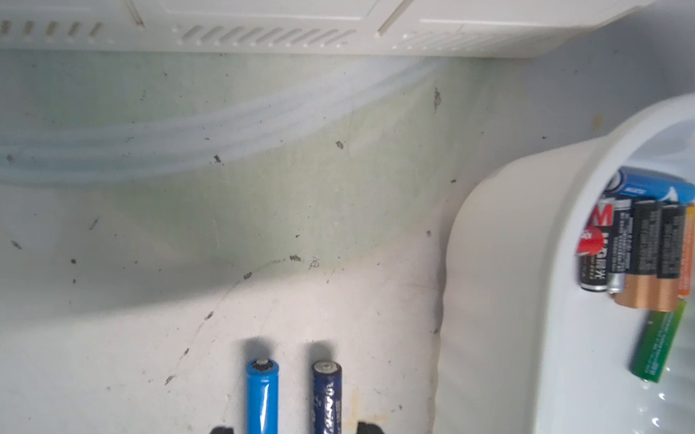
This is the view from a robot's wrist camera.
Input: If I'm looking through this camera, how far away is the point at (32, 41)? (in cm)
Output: Estimated at 9.6 centimeters.
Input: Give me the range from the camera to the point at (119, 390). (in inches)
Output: Estimated at 4.7 inches.
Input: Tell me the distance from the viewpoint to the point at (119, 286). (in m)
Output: Close to 0.116 meters.
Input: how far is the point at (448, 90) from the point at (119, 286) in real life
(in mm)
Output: I get 156 millimeters.
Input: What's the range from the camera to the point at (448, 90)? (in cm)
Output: Looks like 15.4 centimeters.
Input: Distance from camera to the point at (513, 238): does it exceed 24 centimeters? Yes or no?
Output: no
